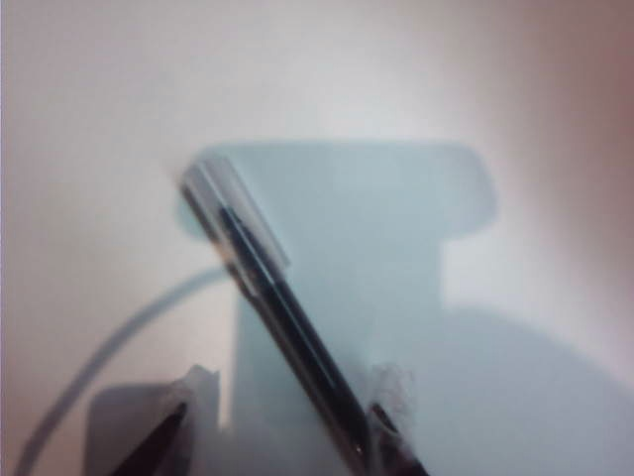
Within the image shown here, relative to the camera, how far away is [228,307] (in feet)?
0.421

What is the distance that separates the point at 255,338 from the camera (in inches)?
5.03

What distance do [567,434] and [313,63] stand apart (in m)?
0.131

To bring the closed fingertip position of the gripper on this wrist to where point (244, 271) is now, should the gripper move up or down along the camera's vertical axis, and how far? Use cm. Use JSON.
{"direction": "up", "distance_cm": 2.7}

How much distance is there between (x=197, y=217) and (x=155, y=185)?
0.051 feet

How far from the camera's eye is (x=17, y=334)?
0.125 metres

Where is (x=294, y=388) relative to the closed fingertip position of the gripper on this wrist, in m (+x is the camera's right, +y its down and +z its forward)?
(0.001, 0.005, 0.031)

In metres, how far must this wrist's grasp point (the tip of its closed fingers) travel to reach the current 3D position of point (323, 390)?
0.029

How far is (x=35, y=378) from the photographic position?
0.124 m

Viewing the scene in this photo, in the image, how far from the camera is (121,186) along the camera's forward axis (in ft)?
0.429

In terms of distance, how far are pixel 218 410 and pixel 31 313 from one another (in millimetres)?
58

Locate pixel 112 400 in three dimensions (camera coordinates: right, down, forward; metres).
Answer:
(-0.058, 0.045, 0.124)

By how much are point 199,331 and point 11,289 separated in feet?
0.176

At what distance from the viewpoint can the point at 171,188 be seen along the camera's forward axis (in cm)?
13.1

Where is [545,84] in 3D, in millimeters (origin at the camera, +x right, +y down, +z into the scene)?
(69, -47, 141)

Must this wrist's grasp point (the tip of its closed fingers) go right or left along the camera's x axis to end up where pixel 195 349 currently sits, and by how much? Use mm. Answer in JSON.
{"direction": "left", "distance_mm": 27}

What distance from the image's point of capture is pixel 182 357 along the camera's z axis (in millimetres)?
126

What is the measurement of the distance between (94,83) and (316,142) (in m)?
0.068

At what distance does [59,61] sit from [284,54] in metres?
0.067

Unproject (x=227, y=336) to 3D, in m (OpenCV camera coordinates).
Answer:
(-0.027, 0.028, 0.127)

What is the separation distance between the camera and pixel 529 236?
0.135 m

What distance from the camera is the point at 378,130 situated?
0.448 ft
